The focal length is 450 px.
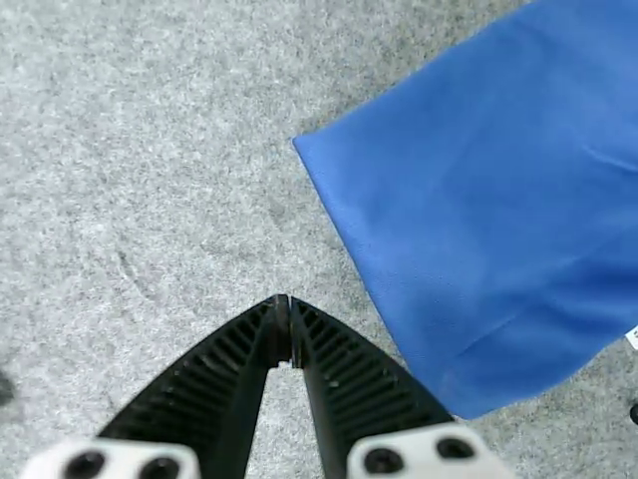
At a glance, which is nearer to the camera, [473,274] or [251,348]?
[251,348]

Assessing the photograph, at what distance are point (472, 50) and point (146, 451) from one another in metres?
0.189

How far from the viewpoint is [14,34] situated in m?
0.198

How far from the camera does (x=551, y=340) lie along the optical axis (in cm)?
20.7

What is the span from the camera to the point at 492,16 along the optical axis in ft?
0.632

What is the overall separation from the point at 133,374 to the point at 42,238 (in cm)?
8.0

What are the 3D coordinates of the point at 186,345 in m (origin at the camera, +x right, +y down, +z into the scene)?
(-0.060, 0.055, 0.225)

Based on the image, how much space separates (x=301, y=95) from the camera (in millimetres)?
201

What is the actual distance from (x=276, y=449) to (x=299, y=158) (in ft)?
0.491

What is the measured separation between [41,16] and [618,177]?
0.260m

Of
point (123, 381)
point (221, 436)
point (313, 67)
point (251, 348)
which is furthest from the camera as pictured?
point (123, 381)

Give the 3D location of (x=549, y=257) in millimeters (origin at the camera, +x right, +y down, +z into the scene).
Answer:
(108, 11, 203)

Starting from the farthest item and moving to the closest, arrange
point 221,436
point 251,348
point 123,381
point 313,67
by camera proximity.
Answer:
point 123,381 → point 313,67 → point 251,348 → point 221,436

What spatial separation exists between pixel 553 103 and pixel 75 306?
0.782ft

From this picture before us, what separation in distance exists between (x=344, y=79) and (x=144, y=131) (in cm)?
9.3

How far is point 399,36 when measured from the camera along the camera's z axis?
0.195m

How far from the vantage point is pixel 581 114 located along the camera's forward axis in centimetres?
19.4

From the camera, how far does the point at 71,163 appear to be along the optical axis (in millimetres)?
209

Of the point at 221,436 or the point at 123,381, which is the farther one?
the point at 123,381

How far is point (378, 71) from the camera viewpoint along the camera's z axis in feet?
0.650

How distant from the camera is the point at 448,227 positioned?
0.667 ft

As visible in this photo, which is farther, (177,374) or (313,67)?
(313,67)

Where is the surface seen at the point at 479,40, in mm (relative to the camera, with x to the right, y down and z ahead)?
(72, -81, 191)
